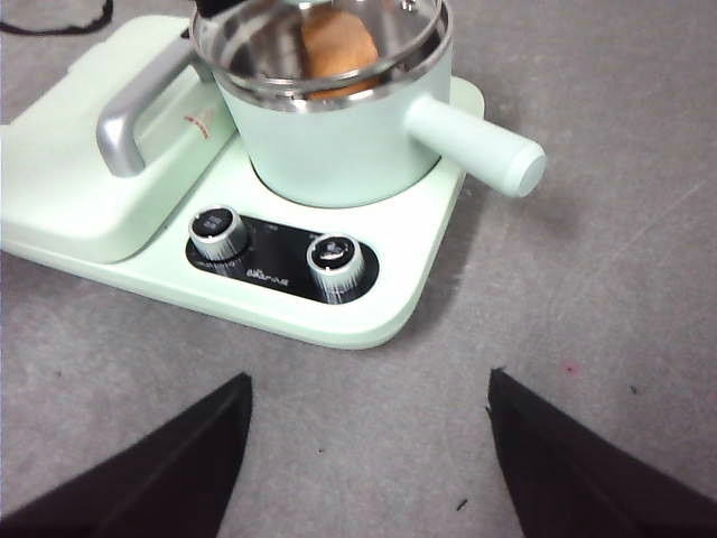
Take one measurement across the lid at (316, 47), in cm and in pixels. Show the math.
True span ~ 14.0 cm
Opposite edges: (196, 47), (418, 47)
Span in pixels = 418 - 196 = 222 px
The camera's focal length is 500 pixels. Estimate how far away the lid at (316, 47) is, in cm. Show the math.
Distance = focal length * true span / span in pixels = 500 * 14.0 / 222 = 31.5 cm
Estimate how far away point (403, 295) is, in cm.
30.3
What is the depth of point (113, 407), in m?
0.340
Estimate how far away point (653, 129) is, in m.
0.438
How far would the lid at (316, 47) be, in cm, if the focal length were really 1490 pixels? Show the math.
Distance = focal length * true span / span in pixels = 1490 * 14.0 / 222 = 94.0 cm
